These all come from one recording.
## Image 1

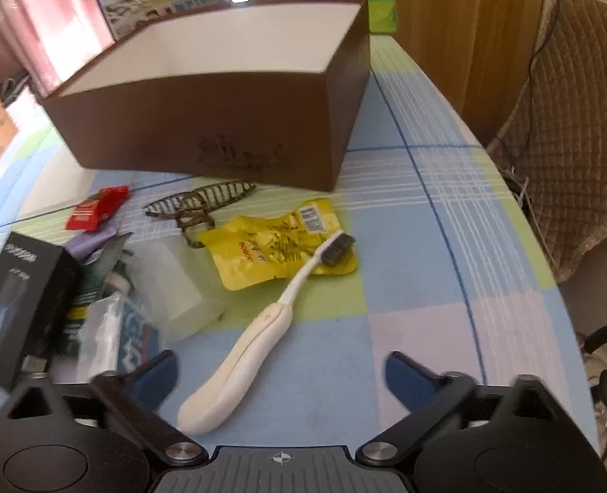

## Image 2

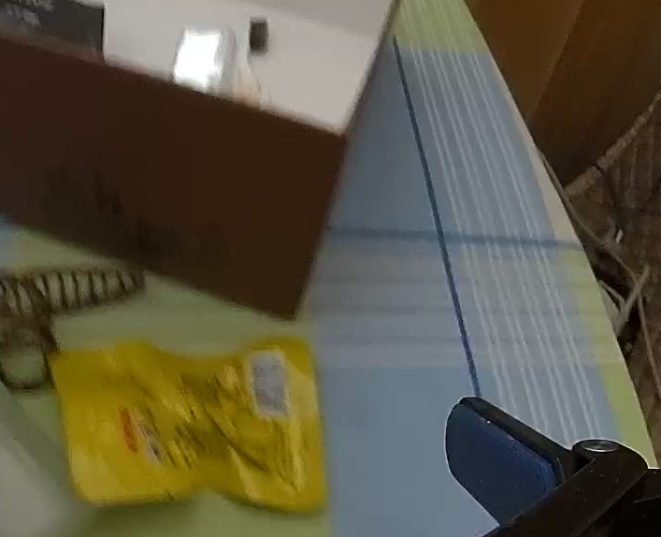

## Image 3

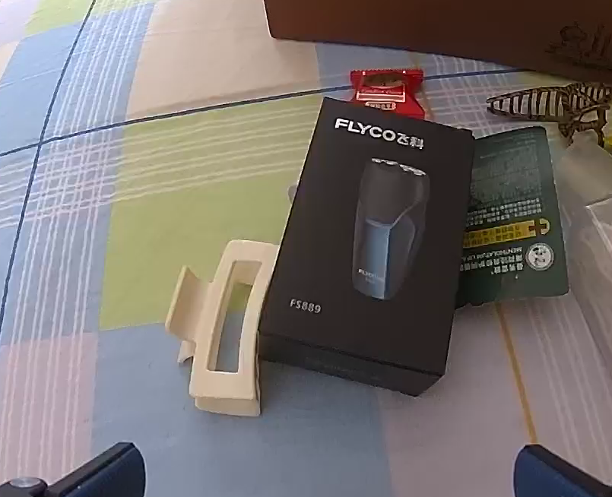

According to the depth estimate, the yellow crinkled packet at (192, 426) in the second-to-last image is 0.262 m from the camera.
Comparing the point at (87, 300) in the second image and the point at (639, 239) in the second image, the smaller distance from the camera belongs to the point at (87, 300) in the second image.
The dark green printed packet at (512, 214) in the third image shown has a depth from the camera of 0.283 m.
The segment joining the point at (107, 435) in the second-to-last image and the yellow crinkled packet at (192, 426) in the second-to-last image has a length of 0.034 m.
